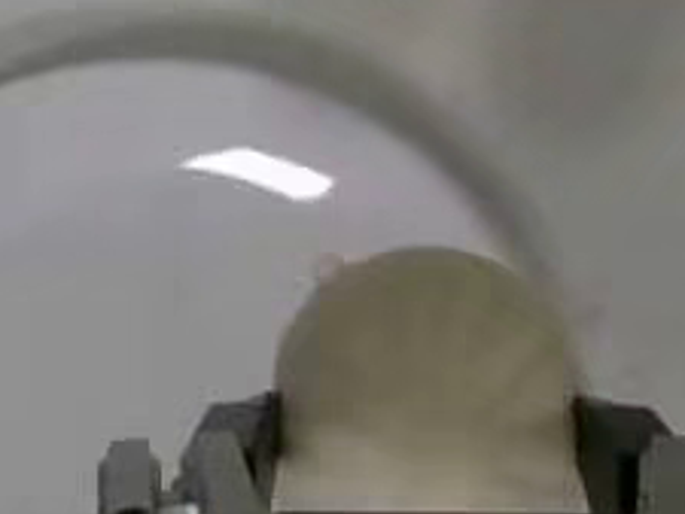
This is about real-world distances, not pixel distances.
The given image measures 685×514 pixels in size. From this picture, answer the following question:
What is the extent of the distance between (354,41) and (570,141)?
0.326 ft

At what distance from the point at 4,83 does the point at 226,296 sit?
11.3cm

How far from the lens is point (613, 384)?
0.423 meters

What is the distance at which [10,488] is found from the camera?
0.376m

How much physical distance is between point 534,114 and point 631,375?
0.392ft

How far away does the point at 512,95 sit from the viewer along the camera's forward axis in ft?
1.312

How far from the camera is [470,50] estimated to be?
0.394 m

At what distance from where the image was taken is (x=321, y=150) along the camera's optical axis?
1.219 feet

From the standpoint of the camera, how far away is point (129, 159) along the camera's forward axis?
36.4 centimetres

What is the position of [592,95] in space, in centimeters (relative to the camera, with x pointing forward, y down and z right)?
(40.7, -6.7, 10.4)

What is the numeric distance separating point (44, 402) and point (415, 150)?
0.166 m

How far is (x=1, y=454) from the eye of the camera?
37.3 cm

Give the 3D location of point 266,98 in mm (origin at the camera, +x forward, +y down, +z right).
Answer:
(362, -58, -27)

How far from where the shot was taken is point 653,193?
417mm

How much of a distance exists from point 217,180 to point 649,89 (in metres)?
0.185

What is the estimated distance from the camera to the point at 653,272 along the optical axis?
0.421m

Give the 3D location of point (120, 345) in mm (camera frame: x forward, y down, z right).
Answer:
(377, 32, -82)
